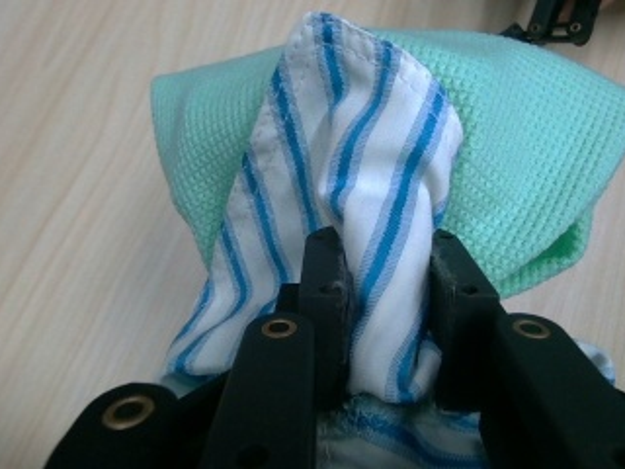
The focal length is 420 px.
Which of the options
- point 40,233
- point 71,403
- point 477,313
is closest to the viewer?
point 477,313

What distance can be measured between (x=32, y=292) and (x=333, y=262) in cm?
24.0

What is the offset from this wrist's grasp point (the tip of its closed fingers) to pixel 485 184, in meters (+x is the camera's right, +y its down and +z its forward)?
(0.025, -0.019, -0.010)

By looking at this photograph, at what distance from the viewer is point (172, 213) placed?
0.266m

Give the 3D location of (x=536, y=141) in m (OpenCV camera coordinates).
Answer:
(0.057, -0.024, 0.103)

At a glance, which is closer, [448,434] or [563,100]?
[448,434]

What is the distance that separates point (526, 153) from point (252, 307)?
8.1 centimetres

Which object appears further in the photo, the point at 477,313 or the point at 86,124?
the point at 86,124

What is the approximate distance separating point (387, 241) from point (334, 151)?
0.023 meters

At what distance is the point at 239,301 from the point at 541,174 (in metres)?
0.086

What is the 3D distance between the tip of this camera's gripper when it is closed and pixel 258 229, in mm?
34

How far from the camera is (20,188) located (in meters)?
0.271

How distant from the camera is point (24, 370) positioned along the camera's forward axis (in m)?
0.246

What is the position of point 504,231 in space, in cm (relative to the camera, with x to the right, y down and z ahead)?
(4.9, -0.1, 10.5)

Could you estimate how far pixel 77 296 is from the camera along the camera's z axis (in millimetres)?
255

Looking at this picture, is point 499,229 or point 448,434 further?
point 499,229

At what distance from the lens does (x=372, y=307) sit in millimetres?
83

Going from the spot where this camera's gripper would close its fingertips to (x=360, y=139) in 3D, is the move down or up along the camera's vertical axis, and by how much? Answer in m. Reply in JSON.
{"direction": "up", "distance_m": 0.027}

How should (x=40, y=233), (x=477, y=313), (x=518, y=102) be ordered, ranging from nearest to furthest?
(x=477, y=313) < (x=518, y=102) < (x=40, y=233)

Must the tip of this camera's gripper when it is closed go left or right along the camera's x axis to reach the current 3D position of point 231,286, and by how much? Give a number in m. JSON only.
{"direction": "left", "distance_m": 0.040}

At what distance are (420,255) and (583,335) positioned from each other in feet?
0.727

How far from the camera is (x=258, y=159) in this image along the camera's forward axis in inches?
4.21

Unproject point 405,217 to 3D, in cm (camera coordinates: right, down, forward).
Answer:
(1.9, -0.3, 8.6)

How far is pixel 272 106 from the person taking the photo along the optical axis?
10.0 centimetres

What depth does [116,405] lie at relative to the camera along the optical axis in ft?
0.198

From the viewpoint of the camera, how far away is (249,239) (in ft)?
0.383

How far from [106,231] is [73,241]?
0.065 ft
